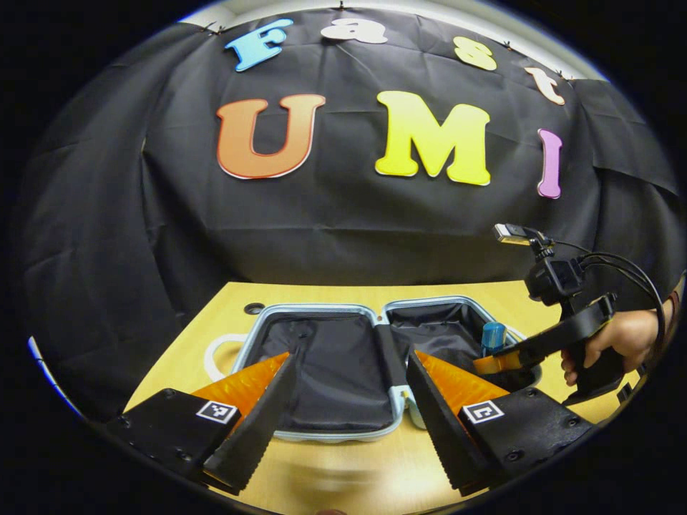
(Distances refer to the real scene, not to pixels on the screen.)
Between pixel (175, 232) and pixel (232, 176), the distance is 25.4 centimeters.
The range from the camera to pixel (514, 141) is 45.8 centimeters.
The range from the camera to pixel (248, 242) is 55.3 centimeters.
Of the two, pixel (232, 176) and pixel (470, 414), the farther is pixel (232, 176).
Of pixel (175, 232) and pixel (349, 387), the more remote from the camera is pixel (175, 232).
Relative to the camera, pixel (311, 239) sits at a depth of 56.4 centimeters.
